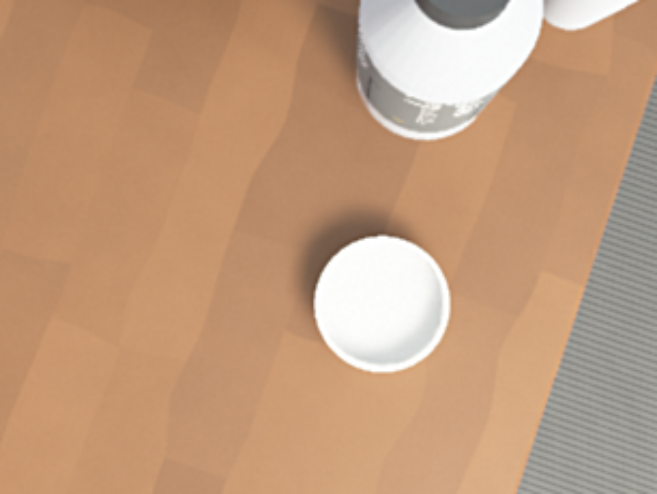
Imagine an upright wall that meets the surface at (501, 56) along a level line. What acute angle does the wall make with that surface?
32 deg

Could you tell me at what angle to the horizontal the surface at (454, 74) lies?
58 deg

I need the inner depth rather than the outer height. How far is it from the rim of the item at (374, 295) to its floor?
0.9 centimeters

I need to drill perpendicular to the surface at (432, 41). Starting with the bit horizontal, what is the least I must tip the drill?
32 deg

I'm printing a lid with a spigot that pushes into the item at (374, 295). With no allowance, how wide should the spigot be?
4.9 centimeters

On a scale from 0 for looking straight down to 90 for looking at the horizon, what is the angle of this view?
2 deg

